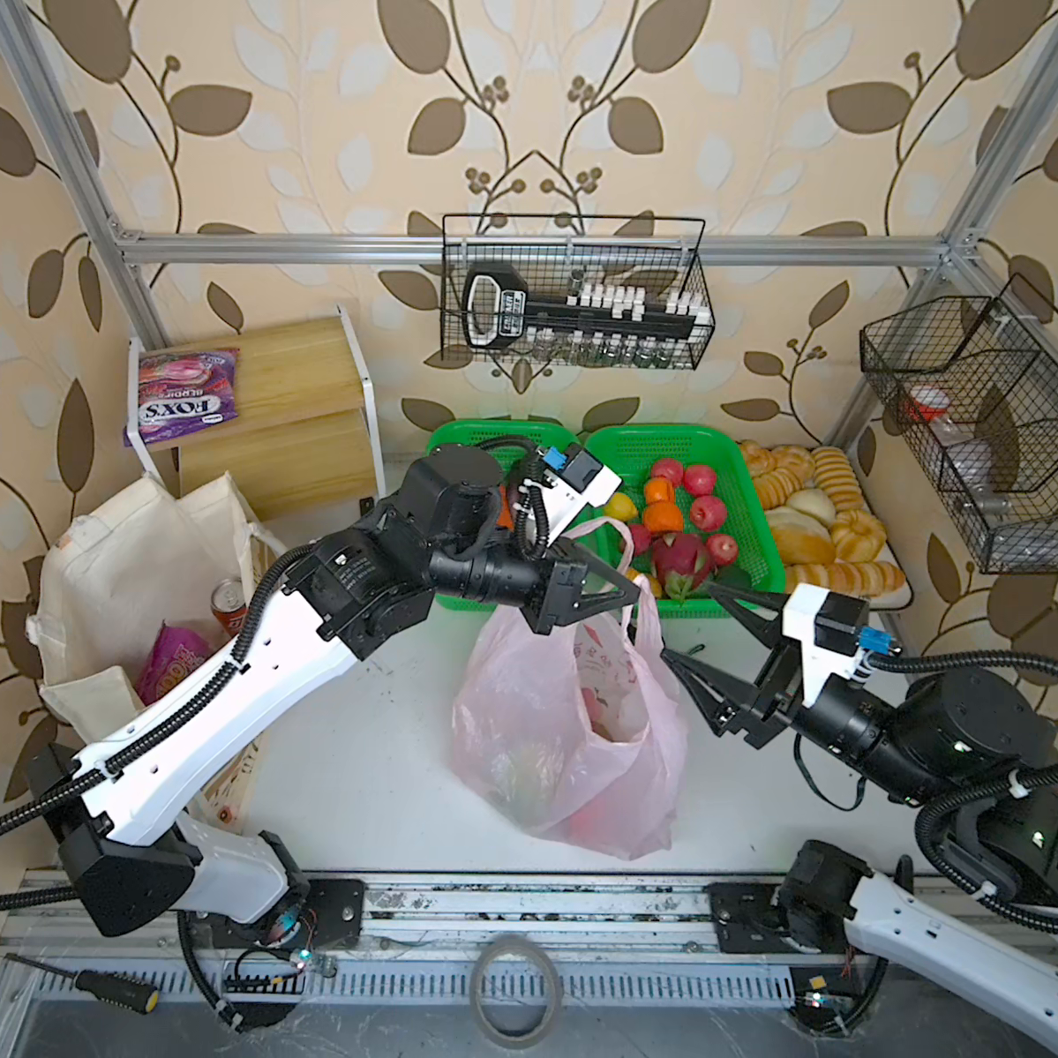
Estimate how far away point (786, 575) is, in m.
1.009
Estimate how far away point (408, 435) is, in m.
1.198
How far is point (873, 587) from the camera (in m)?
1.013
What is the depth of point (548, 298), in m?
0.823
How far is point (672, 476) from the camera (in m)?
1.136
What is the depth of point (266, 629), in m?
0.440
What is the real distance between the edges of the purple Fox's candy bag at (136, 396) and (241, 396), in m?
0.126
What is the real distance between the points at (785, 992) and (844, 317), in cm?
92.7
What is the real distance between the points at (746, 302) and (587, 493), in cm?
67.6
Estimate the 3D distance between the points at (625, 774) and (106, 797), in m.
0.473
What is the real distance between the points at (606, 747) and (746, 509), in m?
0.554
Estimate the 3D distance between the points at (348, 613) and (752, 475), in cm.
89.6
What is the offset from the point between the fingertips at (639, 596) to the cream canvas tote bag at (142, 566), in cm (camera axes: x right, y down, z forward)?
-56.2, -0.9, 25.3
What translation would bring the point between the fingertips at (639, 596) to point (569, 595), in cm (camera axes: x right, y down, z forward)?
-6.9, -0.8, -6.4
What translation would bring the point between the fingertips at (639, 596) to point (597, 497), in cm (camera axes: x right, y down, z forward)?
-4.4, -8.4, -4.4
